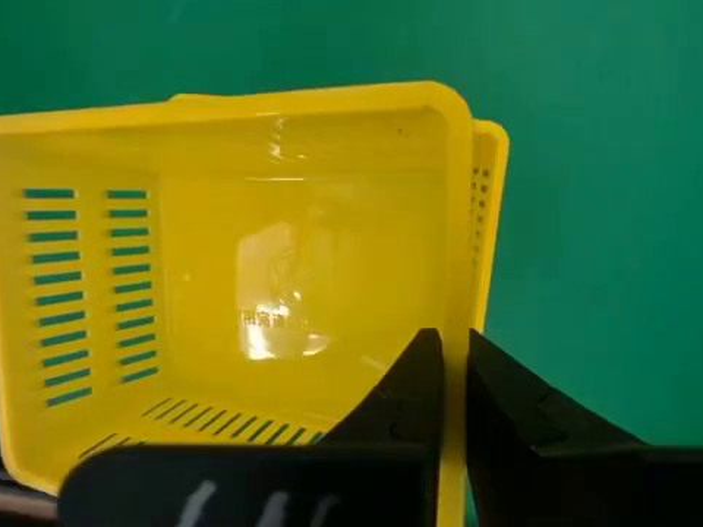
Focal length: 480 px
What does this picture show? A black gripper is at the rim of an empty yellow plastic basket, with another yellow rim showing behind it, over a green surface.
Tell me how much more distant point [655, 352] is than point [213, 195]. 4.5 cm
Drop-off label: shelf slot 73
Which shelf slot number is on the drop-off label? Slot 73
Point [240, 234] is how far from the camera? 19.8 cm
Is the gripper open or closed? Closed on a rim
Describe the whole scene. An empty yellow plastic basket with rows of slots fills much of the left and centre of the view, and part of another yellow basket shows behind it. Dark gripper fingers meet at the basket's right rim near the bottom. The background is a plain green surface.
